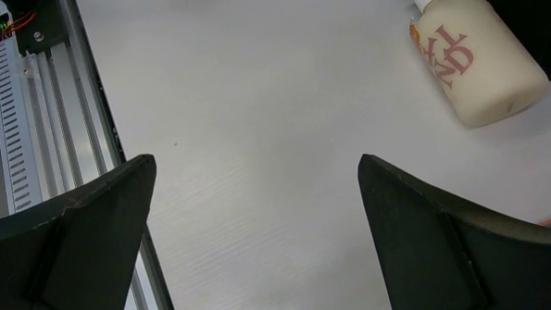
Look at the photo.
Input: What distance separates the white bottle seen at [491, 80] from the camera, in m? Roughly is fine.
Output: Its depth is about 0.31 m.
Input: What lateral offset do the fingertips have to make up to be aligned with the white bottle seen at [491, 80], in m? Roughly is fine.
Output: From here, 0.20 m right.
